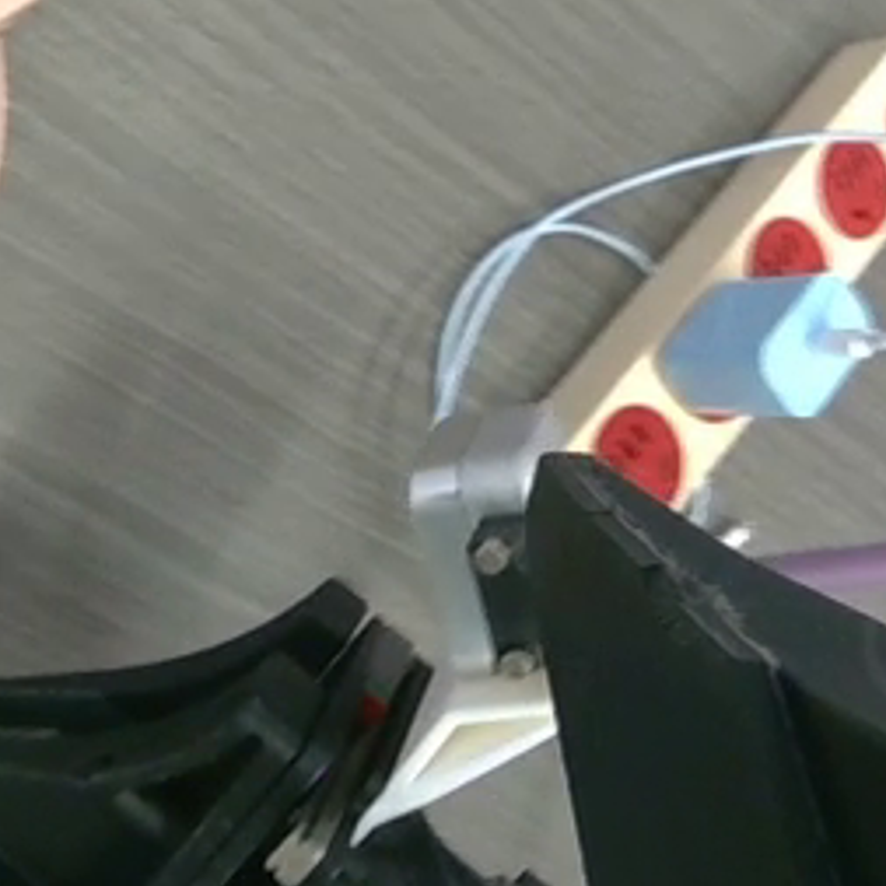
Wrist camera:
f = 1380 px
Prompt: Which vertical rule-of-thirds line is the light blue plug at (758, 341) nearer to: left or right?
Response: right

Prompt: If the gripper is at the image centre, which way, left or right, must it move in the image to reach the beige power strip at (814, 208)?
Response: right

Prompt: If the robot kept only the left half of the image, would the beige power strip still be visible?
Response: no

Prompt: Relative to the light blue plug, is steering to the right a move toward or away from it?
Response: toward

